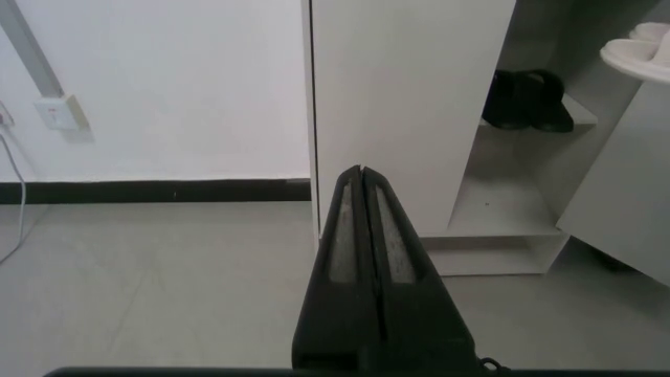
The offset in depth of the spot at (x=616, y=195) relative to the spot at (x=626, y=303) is -0.141 meters.
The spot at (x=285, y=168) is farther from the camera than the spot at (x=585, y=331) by 0.199 meters.
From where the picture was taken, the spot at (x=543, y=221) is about 0.658 meters away.
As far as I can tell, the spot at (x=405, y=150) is 0.506 meters from the camera.
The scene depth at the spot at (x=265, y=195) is 0.878 meters.
